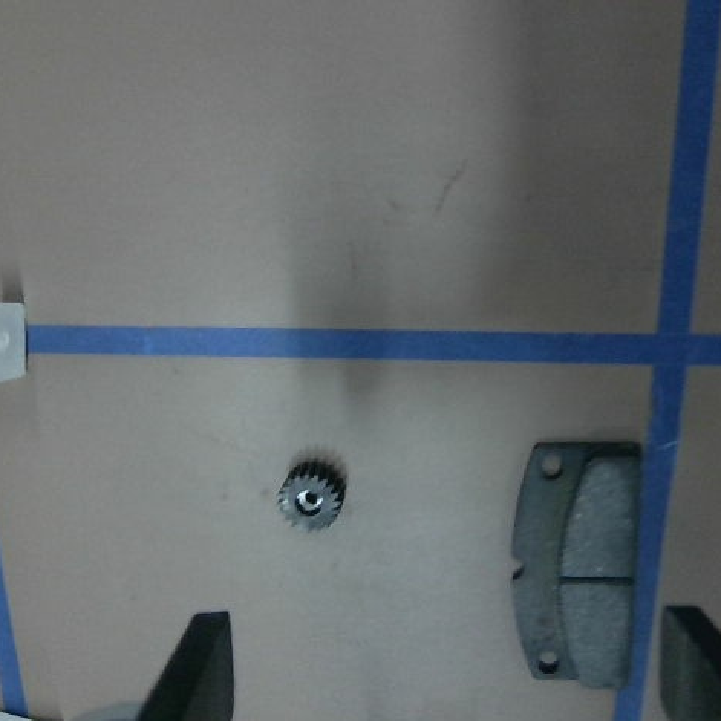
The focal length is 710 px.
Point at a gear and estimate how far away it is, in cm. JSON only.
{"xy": [313, 490], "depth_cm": 25.6}
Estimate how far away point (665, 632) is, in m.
0.144
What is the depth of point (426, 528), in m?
0.260
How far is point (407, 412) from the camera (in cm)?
25.0
